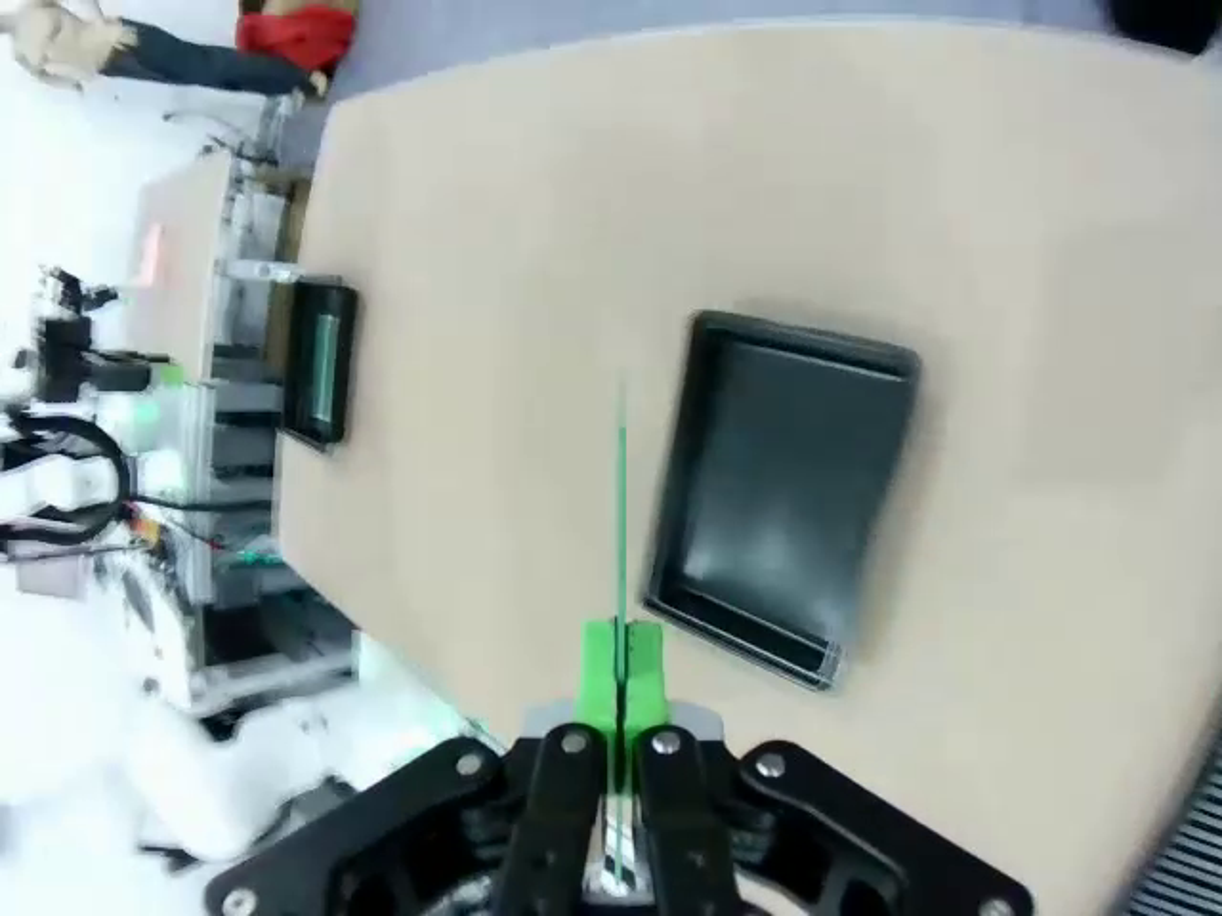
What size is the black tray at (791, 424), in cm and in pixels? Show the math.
Real size: about 18.8 cm
Opposite edges: (746, 654), (809, 330)
Size in pixels = sqrt((809 - 746)^2 + (654 - 330)^2) = 330 px
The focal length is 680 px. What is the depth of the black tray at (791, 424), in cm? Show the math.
Depth = focal length * real size / size in pixels = 680 * 18.8 / 330 = 38.7 cm
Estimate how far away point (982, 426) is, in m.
0.319
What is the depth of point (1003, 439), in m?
0.312
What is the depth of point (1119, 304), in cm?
26.5
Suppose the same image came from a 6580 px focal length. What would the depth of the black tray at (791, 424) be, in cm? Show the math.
Depth = focal length * real size / size in pixels = 6580 * 18.8 / 330 = 374.9 cm
